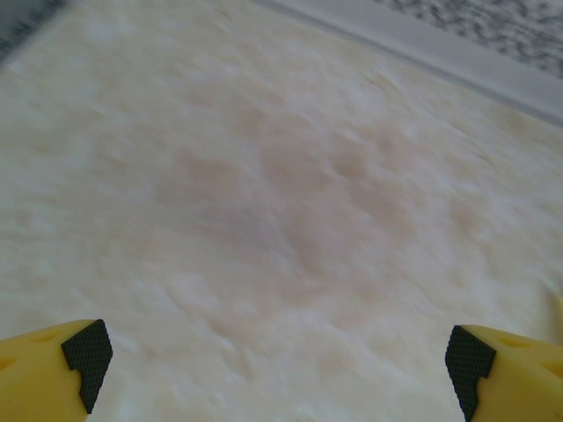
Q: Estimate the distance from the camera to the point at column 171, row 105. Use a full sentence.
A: Measured from the camera, the point at column 171, row 105 is 34.9cm away.
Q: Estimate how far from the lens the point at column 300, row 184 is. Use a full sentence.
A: The point at column 300, row 184 lies at roughly 33.7cm from the camera.
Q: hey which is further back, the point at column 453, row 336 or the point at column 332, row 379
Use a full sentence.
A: For the point at column 453, row 336 versus the point at column 332, row 379, the deeper object is the point at column 332, row 379.
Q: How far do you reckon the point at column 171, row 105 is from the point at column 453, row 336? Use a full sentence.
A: The estimated distance from the point at column 453, row 336 to the point at column 171, row 105 is 33.1cm.
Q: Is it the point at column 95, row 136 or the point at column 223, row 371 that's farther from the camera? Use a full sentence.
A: Between the point at column 95, row 136 and the point at column 223, row 371, the more distant from the lens is the point at column 95, row 136.
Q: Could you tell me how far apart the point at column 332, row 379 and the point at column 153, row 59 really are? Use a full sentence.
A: As the crow flies, the point at column 332, row 379 to the point at column 153, row 59 is 35.9cm.
